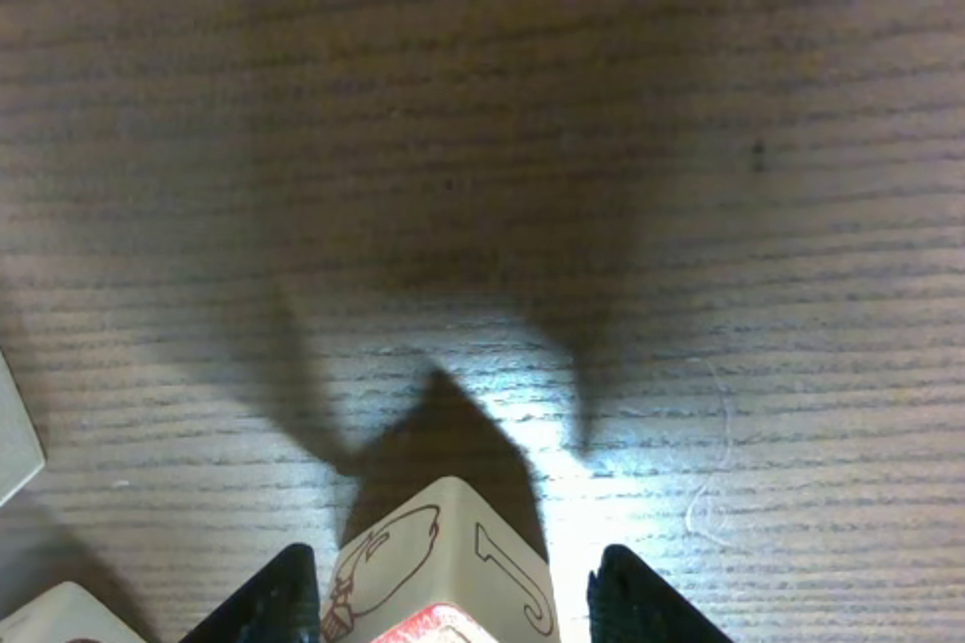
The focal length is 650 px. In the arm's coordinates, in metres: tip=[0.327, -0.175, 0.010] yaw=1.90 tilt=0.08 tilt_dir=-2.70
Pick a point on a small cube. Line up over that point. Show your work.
Small cube: pixel (436, 554)
Going straight down, the gripper lands at: (443, 583)
Gap right in the image ≈ -0.002 m
Gap up in the image ≈ 0.005 m
Image right, in the arm's axes = (cos(yaw), sin(yaw)) = (cos(1.90), sin(1.90)) = (-0.323, 0.946)
Image up, in the arm's axes = (-sin(yaw), cos(yaw)) = (-0.946, -0.323)
Move = gap right × image right + gap up × image up = -0.002 × (-0.323, 0.946) + 0.005 × (-0.946, -0.323) = (-0.004, -0.004) m
Goal = tip + move = (0.327, -0.175) + (-0.004, -0.004) = (0.323, -0.179) m
Length of the move = √((-0.004)² + (-0.004)²) = 0.006 m
Lined up already (within 0.02 m)? 0.006 < 0.02, so yes
